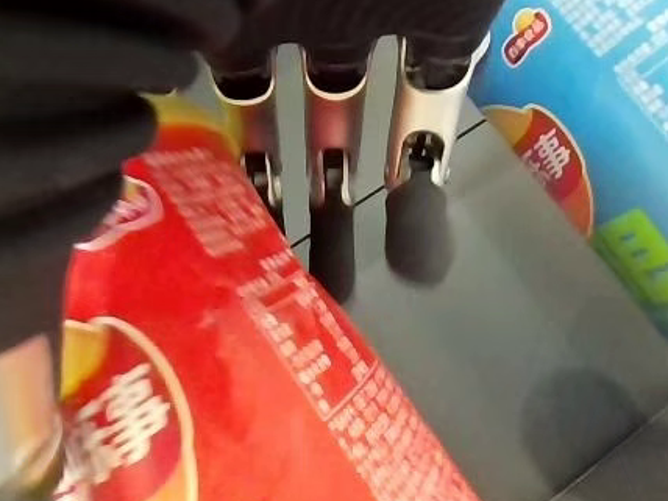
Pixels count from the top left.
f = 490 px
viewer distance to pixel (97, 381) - 0.081 m
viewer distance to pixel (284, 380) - 0.091 m
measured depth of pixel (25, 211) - 0.049 m
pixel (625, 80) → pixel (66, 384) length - 0.146 m
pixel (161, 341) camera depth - 0.085 m
